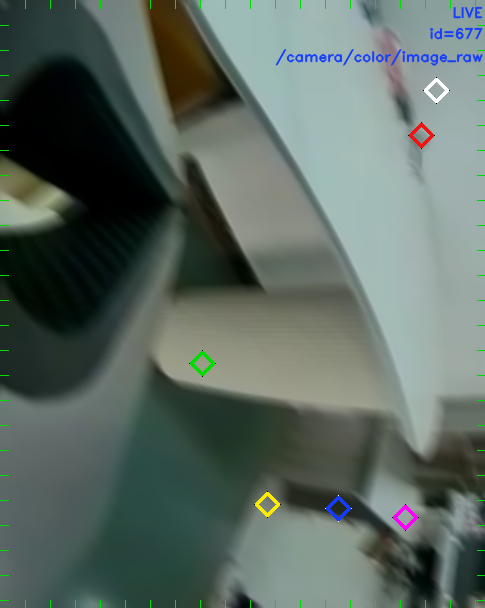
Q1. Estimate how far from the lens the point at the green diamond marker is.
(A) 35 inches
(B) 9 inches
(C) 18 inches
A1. (A) 35 inches

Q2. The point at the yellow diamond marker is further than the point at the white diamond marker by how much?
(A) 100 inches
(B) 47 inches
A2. (B) 47 inches

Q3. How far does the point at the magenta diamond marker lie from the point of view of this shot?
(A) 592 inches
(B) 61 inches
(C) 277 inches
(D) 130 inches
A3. (B) 61 inches

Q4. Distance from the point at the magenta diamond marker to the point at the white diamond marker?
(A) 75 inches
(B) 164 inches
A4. (A) 75 inches

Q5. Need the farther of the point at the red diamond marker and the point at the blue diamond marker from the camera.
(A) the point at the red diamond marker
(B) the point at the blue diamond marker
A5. (B) the point at the blue diamond marker

